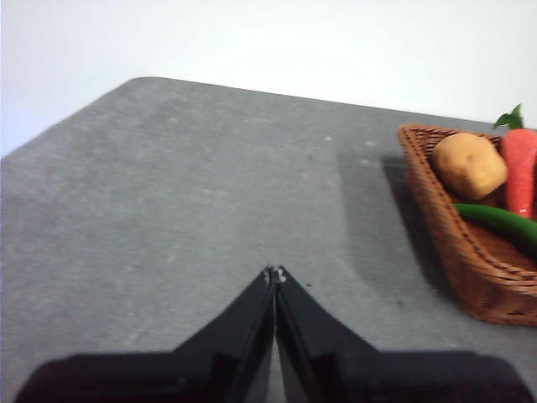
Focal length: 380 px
> Which half of the picture would contain the yellow-brown potato, right or left, after a flip that keeps the left and right edges where they are?
Right.
> In a selfie-style mirrored version of this photo, is the red-orange carrot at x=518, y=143 on the left side?
Yes.
